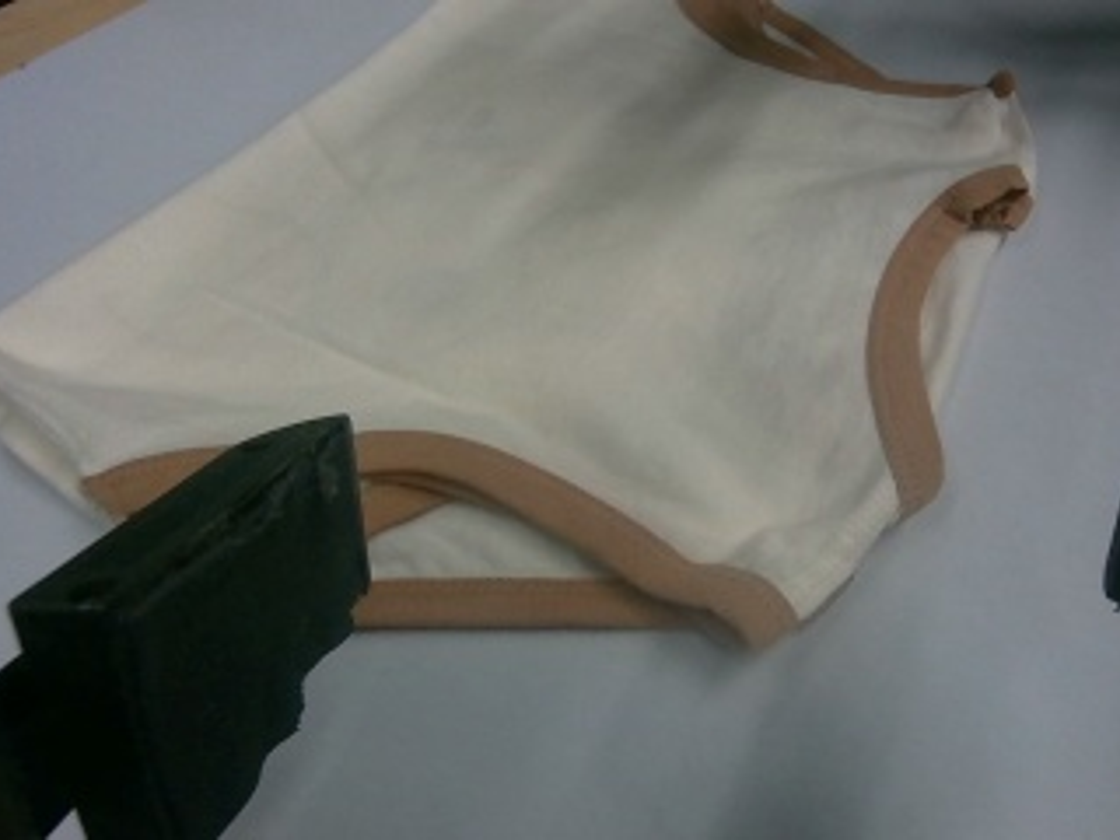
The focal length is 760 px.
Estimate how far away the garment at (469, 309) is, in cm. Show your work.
Physical size ≈ 25.2 cm
Edges: (36, 287), (959, 335)
Apparent size = √((959 − 36)² + (335 − 287)²) = 924 px
Depth = focal length × physical size ÷ apparent size = 760 × 25.2 ÷ 924 = 20.7 cm
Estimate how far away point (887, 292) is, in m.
0.204
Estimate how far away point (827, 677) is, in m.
0.147
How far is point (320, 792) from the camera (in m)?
0.135
